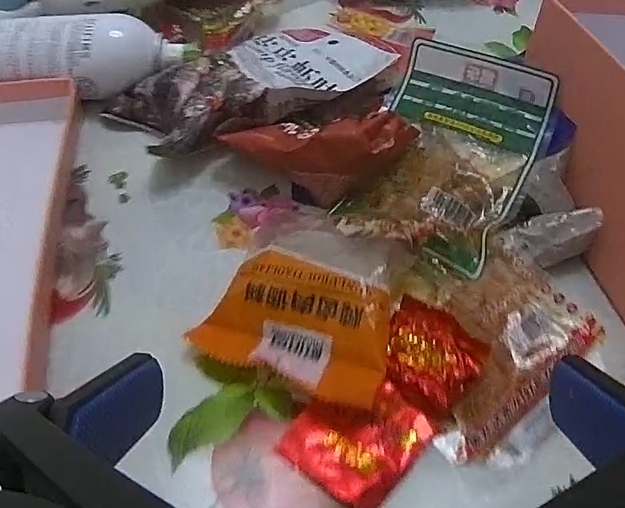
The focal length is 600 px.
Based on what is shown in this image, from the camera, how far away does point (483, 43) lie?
0.487 metres

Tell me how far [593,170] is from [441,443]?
7.12 inches

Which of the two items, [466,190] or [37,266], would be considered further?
[466,190]

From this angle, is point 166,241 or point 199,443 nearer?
point 199,443

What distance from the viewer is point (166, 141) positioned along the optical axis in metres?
0.340

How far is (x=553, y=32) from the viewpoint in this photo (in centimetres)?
33.3

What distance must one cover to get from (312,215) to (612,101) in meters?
0.185

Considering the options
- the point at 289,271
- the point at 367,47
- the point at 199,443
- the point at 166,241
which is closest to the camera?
the point at 199,443

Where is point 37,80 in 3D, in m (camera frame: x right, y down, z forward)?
(-0.184, -0.112, 0.358)

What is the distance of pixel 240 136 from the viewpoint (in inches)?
13.42

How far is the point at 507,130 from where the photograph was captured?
0.352 m

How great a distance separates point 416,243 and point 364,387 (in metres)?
0.083

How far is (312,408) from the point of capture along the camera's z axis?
0.276 m

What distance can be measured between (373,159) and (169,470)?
19.9cm

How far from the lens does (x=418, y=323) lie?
11.41 inches

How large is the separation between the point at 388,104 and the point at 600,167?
14.4 cm

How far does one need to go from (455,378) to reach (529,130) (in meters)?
0.168

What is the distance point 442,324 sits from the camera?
0.291 m

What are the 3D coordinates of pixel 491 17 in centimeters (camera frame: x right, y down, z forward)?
(16.6, -22.2, 51.7)

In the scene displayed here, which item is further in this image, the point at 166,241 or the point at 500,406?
the point at 166,241

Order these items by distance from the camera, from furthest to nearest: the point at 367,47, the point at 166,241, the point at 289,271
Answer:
1. the point at 367,47
2. the point at 166,241
3. the point at 289,271

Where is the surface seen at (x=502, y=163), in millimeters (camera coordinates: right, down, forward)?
(114, -54, 347)

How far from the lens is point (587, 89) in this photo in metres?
0.313
